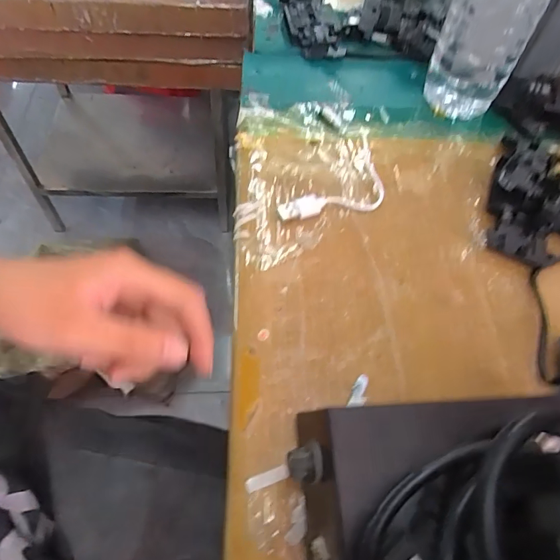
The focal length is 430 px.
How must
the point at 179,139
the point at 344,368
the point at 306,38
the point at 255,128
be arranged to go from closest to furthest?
the point at 344,368 → the point at 255,128 → the point at 306,38 → the point at 179,139

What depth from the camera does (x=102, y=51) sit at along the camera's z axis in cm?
75.6

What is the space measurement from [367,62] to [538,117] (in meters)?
0.154

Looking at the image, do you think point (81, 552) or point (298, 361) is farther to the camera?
point (81, 552)

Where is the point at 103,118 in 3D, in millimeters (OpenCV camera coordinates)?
(-542, -497, 1329)

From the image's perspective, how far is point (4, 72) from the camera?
30.95 inches

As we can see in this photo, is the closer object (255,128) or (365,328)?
(365,328)

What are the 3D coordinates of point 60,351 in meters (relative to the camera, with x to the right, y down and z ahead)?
(-0.107, 0.035, 0.210)

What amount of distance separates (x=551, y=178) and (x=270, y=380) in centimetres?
25.6

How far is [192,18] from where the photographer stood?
0.723 metres

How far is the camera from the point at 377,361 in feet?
0.810

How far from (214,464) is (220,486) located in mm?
21

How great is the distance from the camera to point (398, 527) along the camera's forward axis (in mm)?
144

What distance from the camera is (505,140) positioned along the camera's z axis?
0.341 meters

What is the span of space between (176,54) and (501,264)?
712 mm

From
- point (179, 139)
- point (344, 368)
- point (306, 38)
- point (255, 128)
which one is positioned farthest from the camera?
point (179, 139)

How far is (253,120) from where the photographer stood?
350mm

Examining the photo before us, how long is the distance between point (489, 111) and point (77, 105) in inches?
50.30

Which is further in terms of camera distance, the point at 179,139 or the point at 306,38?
the point at 179,139

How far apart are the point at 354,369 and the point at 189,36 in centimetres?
72.0

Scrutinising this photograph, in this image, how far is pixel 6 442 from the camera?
0.337 metres

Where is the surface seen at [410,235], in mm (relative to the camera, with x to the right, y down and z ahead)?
(89, -31, 295)

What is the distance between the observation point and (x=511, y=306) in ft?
0.882
